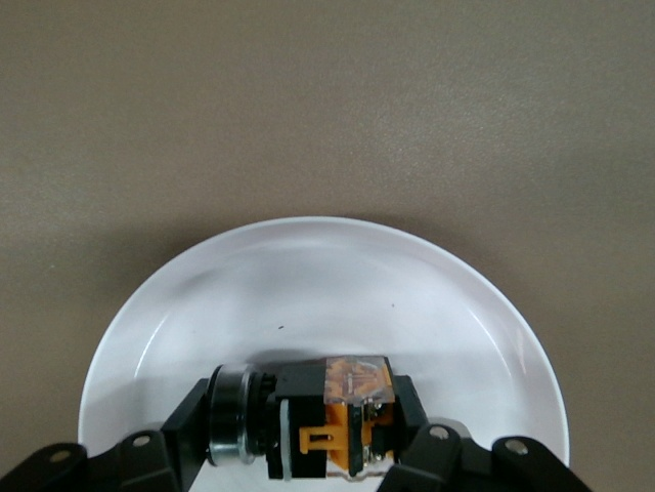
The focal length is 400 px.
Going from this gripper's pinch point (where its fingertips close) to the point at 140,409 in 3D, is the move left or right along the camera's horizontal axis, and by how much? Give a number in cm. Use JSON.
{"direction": "left", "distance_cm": 6.8}

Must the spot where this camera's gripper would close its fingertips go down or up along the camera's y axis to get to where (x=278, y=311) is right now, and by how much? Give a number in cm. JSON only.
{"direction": "up", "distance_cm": 3.4}

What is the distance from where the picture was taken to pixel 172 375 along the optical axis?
0.533 ft

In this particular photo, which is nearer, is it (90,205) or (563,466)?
(563,466)

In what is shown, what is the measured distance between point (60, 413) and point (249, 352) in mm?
91

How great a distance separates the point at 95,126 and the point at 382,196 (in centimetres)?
11.7

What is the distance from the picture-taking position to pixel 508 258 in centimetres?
15.5

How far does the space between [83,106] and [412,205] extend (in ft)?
0.44

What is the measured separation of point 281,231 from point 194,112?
0.06 meters

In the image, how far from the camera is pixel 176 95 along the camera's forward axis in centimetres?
15.3

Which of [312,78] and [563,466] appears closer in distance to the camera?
[563,466]

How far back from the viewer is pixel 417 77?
5.81 inches

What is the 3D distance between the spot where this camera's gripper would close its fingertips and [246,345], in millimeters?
31

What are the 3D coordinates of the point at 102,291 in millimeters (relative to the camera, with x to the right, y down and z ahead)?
(-95, 18, 165)

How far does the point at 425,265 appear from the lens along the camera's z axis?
0.15 metres

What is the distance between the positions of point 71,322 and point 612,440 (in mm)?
233

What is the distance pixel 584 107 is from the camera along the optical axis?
146 mm

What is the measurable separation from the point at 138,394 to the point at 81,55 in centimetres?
13.6

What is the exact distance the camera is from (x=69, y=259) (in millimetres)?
163

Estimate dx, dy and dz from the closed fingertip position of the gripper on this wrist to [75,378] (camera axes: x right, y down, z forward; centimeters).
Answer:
(-10.0, -0.3, 0.6)

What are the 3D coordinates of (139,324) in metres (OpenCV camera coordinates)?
(-0.074, 0.030, 0.153)

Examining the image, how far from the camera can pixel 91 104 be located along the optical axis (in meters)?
0.15

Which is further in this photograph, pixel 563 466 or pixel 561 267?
pixel 561 267

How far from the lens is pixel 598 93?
145mm

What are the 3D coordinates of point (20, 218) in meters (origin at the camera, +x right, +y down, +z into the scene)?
(-0.128, -0.012, 0.162)
